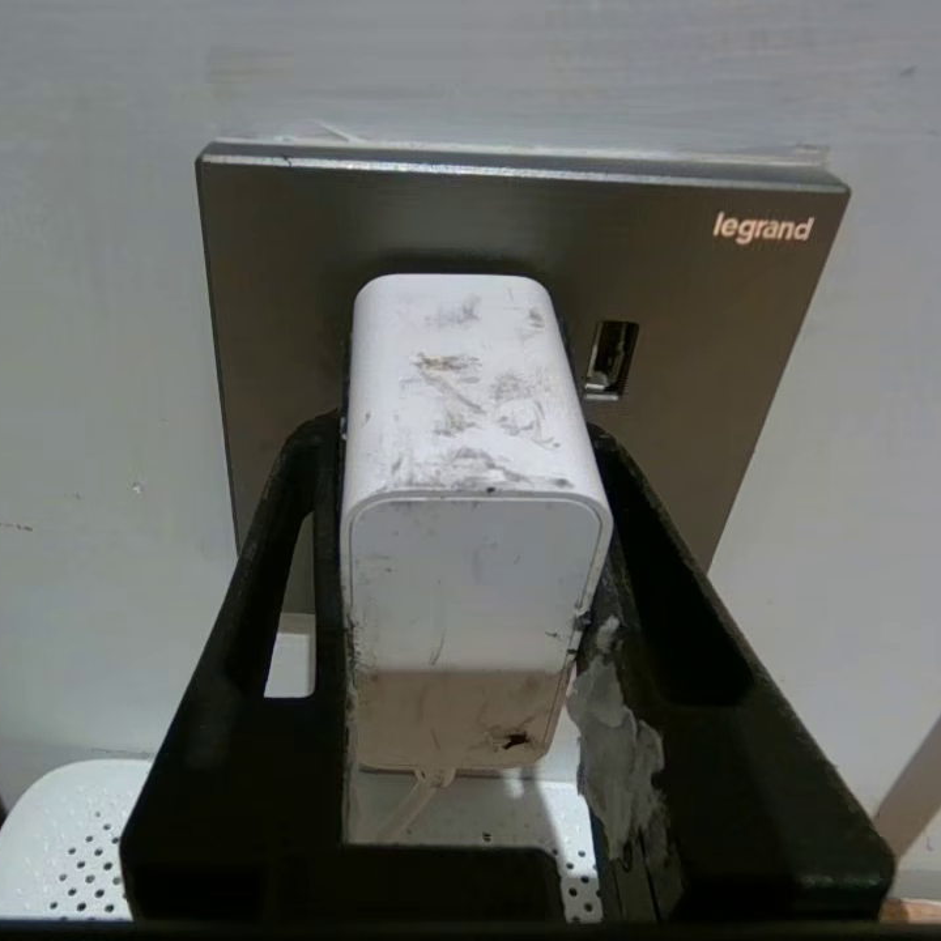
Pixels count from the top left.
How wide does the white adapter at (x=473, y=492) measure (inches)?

1.2

